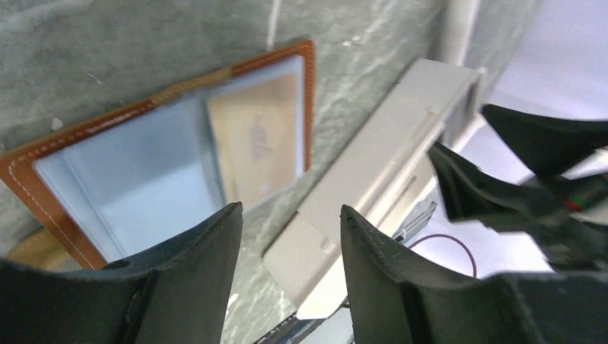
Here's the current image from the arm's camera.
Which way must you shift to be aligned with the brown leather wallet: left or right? left
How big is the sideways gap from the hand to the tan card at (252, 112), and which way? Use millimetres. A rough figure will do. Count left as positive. 22
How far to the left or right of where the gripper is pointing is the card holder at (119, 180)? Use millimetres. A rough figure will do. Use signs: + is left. 73
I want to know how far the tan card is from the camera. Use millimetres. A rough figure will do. 169
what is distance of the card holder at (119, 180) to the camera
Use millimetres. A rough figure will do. 133
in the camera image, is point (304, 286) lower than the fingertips yes
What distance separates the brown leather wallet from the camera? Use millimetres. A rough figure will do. 107
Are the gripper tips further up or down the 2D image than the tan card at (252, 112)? down
